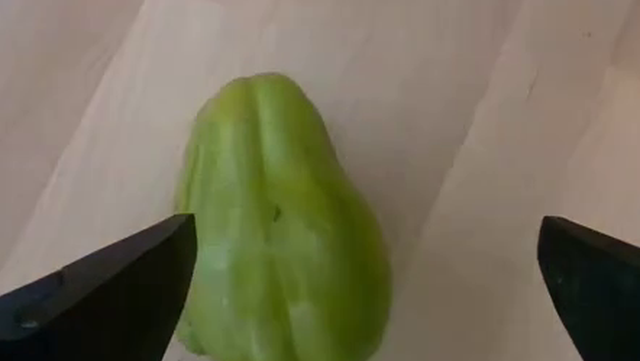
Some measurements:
am i right that the spot at pixel 20,51 is further from camera than the spot at pixel 332,328
True or false? -> True.
Tell me which of the spot at pixel 191,154 and the spot at pixel 209,270 sits nearer to the lens. -> The spot at pixel 209,270.
Depth to the spot at pixel 45,134, please. In inches, please. -> 6.8in.
